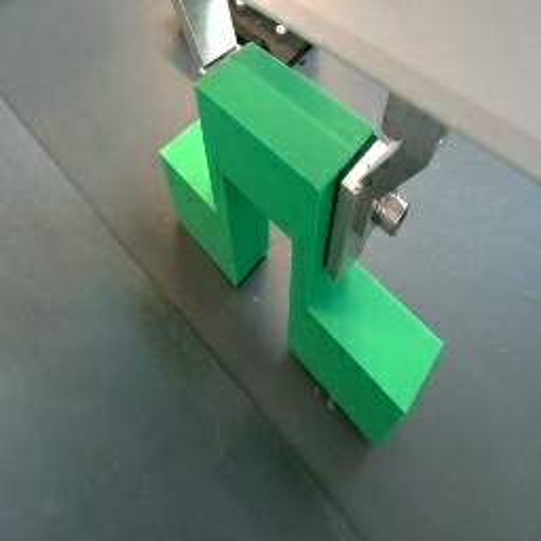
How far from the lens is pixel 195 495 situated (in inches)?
5.90

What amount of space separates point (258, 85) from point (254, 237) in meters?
0.080

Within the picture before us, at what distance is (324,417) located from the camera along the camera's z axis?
0.178 m

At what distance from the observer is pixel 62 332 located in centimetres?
16.8

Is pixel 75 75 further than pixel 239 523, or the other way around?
pixel 75 75

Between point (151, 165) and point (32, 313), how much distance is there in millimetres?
115

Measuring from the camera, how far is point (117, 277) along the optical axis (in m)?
0.182

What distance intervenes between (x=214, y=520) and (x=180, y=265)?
114mm

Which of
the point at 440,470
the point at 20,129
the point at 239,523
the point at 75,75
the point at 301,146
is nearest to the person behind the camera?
the point at 301,146

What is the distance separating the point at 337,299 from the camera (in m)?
0.150

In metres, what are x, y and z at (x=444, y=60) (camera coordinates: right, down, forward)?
(0.035, -0.030, 0.063)

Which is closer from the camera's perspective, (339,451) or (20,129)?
(339,451)

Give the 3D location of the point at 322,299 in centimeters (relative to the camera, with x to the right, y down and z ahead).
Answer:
(2.6, 1.0, 14.9)

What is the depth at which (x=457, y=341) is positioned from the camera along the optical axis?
0.196m

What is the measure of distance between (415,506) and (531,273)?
14.4 cm

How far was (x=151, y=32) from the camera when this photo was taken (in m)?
0.311

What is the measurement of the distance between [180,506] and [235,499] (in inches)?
0.97

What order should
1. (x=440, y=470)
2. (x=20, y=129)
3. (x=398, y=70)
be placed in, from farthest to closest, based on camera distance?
(x=20, y=129)
(x=440, y=470)
(x=398, y=70)

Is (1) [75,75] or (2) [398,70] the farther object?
(1) [75,75]

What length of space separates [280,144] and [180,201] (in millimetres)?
113

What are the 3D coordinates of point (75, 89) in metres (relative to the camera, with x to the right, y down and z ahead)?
(-0.160, -0.115, 0.276)

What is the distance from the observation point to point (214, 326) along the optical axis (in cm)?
19.7

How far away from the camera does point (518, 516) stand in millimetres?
161
